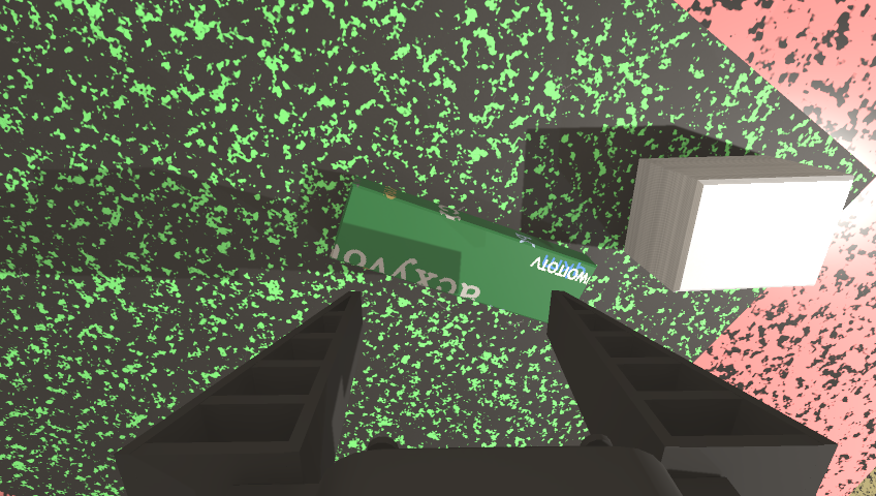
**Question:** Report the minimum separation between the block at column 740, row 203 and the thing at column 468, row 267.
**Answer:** 0.6 inches

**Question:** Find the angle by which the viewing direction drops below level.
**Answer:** 67 degrees

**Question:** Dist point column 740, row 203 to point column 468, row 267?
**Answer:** 3.6 inches

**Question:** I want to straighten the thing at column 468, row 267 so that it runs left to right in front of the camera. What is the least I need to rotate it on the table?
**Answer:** 20 degrees

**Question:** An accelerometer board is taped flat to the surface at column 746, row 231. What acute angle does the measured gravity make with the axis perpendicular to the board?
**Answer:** 0 degrees

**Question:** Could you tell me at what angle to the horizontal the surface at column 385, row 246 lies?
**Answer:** 0 degrees

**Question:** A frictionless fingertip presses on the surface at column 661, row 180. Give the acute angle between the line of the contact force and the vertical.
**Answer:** 90 degrees

